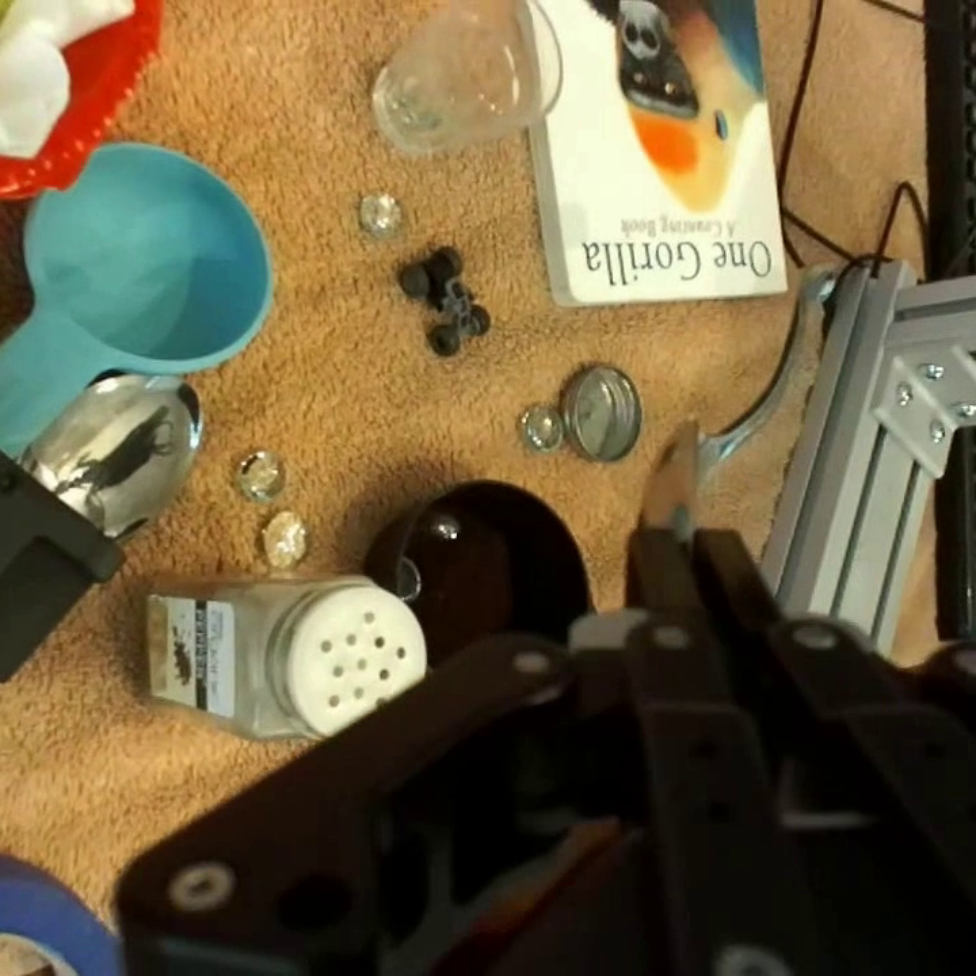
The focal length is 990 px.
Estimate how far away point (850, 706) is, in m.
0.106
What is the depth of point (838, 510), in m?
0.518
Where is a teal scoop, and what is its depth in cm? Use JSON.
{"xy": [152, 256], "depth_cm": 32.1}
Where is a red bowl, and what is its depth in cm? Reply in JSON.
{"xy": [96, 110], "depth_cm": 26.8}
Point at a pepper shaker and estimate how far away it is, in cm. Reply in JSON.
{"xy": [355, 658], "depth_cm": 25.2}
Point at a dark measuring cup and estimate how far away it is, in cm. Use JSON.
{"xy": [506, 557], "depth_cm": 41.0}
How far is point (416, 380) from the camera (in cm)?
39.1
